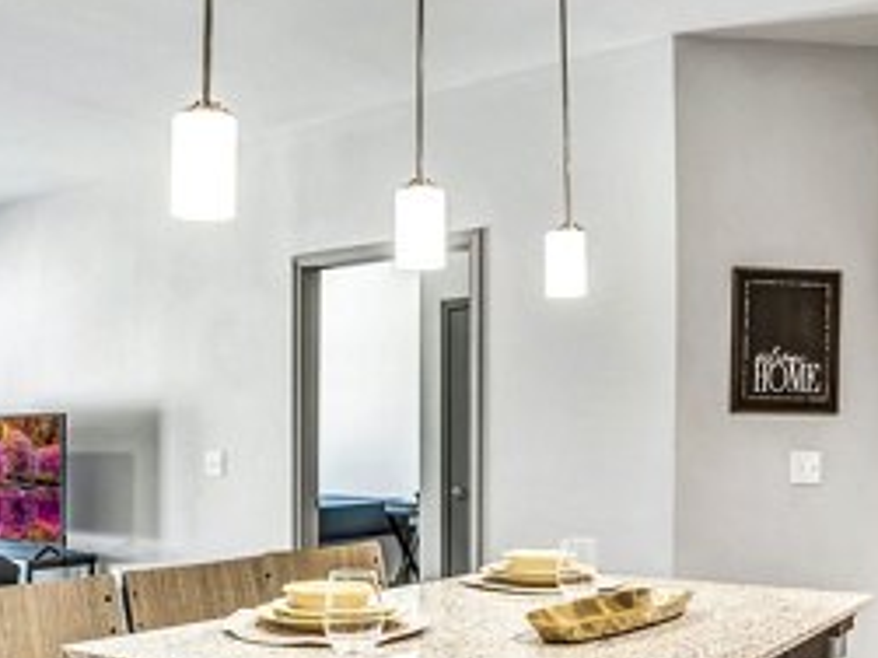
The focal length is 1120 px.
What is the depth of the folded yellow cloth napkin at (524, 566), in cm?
260.5
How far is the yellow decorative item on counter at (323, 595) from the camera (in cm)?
191.2
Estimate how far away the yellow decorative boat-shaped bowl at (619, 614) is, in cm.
199.0
